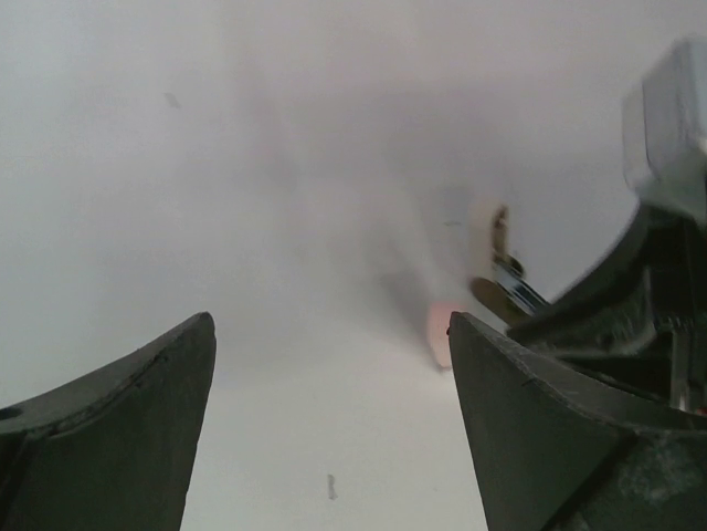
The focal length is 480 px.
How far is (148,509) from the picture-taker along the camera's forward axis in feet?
0.309

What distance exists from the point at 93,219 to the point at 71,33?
15.5cm

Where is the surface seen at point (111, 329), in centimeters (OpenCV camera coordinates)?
(-13.8, 3.6, 26.5)

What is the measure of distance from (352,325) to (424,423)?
7.1 cm

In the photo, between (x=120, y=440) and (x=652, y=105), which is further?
(x=652, y=105)

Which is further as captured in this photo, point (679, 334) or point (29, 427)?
point (679, 334)

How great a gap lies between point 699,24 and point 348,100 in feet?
1.312

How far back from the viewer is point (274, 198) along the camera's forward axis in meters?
0.319

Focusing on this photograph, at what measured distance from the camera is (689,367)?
0.554 feet

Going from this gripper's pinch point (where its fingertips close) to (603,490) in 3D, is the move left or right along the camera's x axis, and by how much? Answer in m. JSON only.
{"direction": "right", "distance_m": 0.041}

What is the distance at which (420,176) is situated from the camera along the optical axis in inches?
13.80

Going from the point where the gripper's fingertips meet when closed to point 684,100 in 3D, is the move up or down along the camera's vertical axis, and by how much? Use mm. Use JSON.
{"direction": "up", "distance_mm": 59}

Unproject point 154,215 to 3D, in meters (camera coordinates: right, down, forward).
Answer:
(-0.126, -0.032, 0.298)

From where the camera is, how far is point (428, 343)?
30.1cm

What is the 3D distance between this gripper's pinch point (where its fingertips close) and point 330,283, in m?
0.155

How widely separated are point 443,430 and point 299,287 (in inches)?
4.81

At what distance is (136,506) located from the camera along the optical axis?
8.9cm

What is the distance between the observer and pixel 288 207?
0.319 meters

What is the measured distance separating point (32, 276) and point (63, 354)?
0.052 metres

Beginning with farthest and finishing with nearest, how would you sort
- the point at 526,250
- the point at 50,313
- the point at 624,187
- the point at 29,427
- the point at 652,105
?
the point at 624,187
the point at 526,250
the point at 50,313
the point at 652,105
the point at 29,427

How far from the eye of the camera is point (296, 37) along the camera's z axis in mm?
380

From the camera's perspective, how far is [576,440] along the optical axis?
0.072 metres

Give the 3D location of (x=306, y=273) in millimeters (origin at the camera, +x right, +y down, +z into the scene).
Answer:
(-30, 5, 303)

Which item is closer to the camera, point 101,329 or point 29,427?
point 29,427

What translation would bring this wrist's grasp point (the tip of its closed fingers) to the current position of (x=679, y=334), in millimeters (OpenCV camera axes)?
(113, 4, 8)

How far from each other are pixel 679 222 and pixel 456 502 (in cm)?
18.7

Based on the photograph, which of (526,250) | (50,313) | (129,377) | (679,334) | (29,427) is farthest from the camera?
(526,250)
